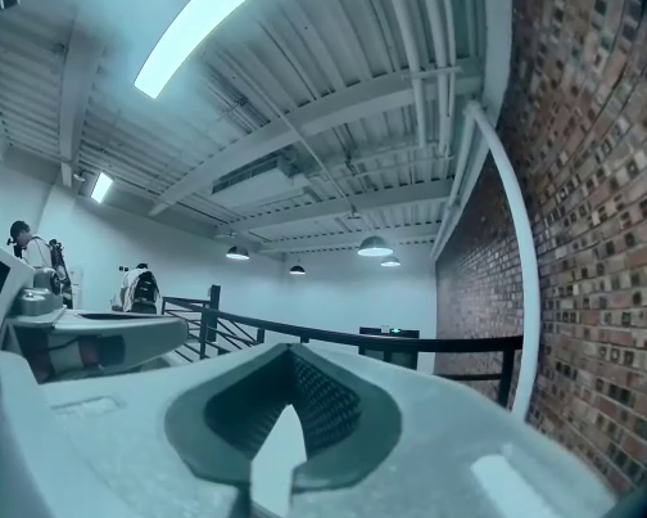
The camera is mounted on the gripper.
Can you tell me which is farther away, point column 194, row 135 or point column 467, row 220? Point column 467, row 220
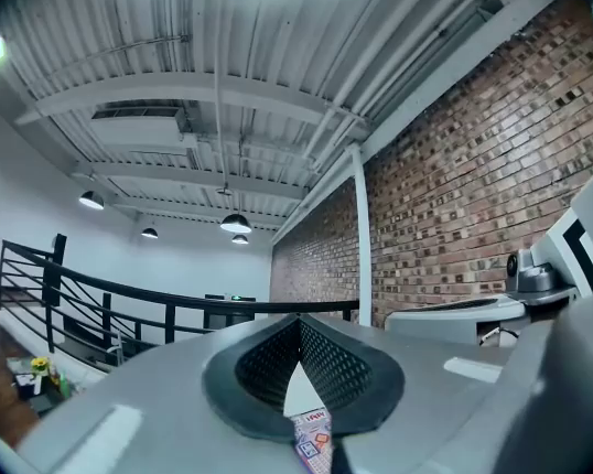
Can you tell me which is farther away, point column 291, row 172 or point column 305, row 190? Point column 305, row 190
